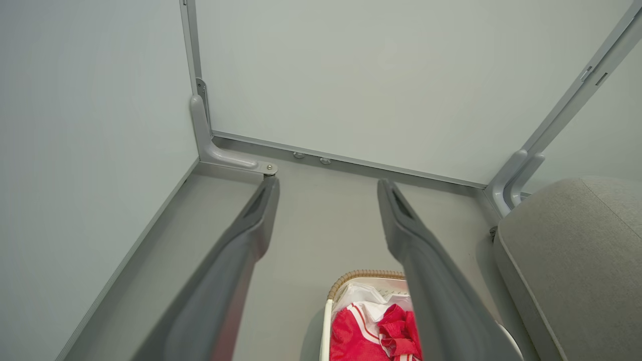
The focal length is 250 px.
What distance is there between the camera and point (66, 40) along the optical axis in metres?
0.246

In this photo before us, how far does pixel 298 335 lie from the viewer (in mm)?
465

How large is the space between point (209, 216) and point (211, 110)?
1.005 feet

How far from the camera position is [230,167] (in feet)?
2.181

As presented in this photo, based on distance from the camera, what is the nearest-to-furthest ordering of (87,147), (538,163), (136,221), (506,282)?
(87,147) < (136,221) < (506,282) < (538,163)

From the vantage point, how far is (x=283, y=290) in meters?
0.524

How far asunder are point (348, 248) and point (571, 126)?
0.734 meters

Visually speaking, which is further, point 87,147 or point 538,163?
point 538,163

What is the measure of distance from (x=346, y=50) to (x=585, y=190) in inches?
22.90

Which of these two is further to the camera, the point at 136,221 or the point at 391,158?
the point at 391,158

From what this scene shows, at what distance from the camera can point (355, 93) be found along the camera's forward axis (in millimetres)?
653

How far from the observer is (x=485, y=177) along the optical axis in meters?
0.813

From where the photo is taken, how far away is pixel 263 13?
21.40 inches

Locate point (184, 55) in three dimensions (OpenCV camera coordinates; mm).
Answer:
(-282, -235, 488)

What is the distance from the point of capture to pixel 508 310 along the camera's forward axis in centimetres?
57.9

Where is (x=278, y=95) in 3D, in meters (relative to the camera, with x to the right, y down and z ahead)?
(-0.123, -0.207, 0.668)

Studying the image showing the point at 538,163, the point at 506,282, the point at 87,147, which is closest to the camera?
the point at 87,147

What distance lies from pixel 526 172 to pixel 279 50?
2.767 feet

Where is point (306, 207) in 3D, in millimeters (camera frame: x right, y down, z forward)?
(-47, 105, 705)

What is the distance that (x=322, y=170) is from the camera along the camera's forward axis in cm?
83.9

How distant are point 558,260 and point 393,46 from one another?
0.563 meters

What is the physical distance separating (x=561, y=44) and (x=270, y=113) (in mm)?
738

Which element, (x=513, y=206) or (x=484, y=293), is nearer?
(x=484, y=293)
